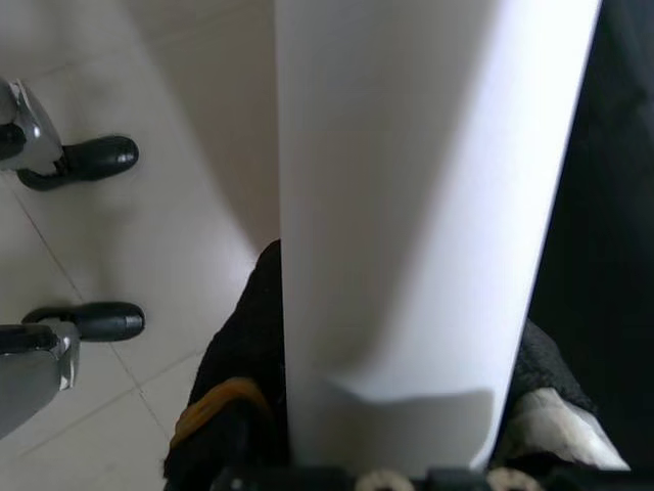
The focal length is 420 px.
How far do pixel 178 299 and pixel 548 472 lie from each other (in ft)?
2.32

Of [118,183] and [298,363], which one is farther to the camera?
[118,183]

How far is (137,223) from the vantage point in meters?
0.69

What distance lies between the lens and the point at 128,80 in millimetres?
693

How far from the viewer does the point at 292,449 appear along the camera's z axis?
70 millimetres

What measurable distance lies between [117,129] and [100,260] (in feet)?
0.72

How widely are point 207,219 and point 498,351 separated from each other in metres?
0.70

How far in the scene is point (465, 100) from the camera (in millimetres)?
50

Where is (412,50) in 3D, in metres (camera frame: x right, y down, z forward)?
(0.010, -0.022, 0.048)

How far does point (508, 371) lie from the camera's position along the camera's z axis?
0.209 ft

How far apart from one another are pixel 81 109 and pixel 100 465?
23.02 inches

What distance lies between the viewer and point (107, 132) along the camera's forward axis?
680 millimetres

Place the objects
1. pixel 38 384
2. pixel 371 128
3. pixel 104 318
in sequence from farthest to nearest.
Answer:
pixel 104 318
pixel 38 384
pixel 371 128

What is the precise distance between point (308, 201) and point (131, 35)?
0.80 meters

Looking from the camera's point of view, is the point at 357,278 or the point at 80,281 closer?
the point at 357,278

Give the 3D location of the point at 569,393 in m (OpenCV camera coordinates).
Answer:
(0.038, 0.023, 0.064)

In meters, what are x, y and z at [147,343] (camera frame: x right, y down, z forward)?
(-0.303, 0.167, 0.691)

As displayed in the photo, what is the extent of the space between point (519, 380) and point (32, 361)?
0.47m

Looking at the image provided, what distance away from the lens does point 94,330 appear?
634 mm

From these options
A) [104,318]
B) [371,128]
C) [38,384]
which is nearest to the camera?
[371,128]

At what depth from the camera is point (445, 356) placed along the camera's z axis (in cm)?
6.3

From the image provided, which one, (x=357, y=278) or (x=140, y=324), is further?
(x=140, y=324)

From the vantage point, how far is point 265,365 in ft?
0.23
